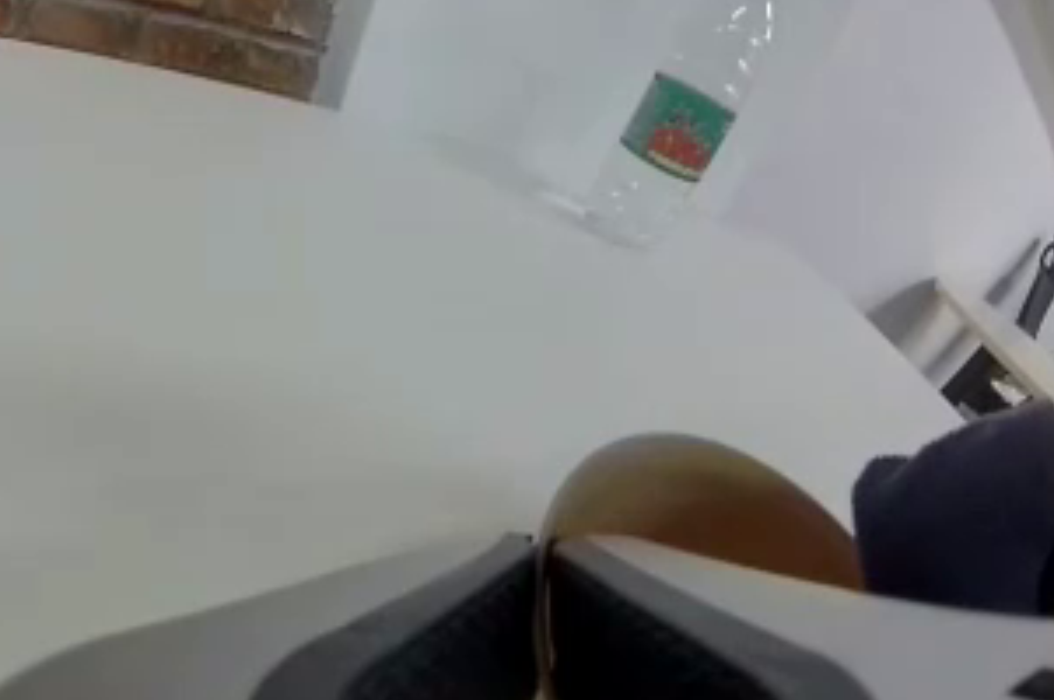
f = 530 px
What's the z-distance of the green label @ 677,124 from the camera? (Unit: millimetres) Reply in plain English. The depth is 317 mm.
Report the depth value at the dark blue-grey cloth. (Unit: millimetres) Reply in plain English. About 72 mm from the camera.
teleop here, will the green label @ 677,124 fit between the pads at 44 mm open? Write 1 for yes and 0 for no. 0
